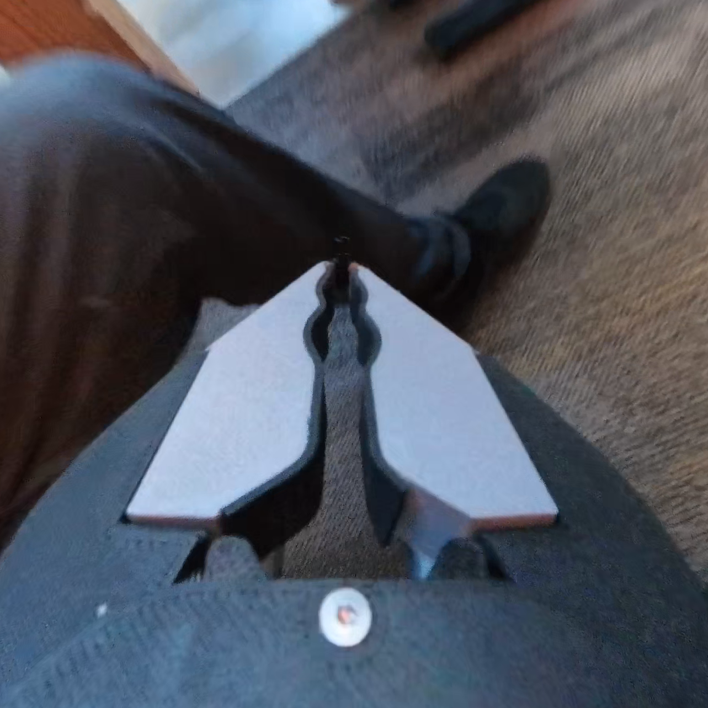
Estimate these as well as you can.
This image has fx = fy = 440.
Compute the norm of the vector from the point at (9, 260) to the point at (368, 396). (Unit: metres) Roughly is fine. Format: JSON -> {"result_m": 0.22}
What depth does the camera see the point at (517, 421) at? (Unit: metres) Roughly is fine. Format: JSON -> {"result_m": 0.08}
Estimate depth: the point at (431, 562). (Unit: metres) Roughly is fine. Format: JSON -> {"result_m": 0.08}
